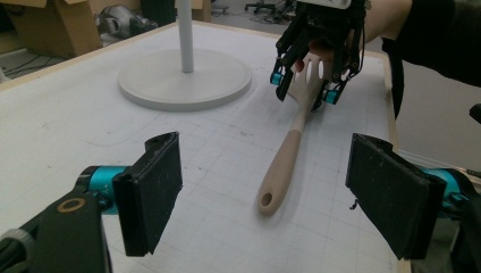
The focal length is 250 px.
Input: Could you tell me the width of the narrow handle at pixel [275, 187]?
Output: Looks like 0.022 m.
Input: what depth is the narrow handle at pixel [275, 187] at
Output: Estimated at 0.211 m.
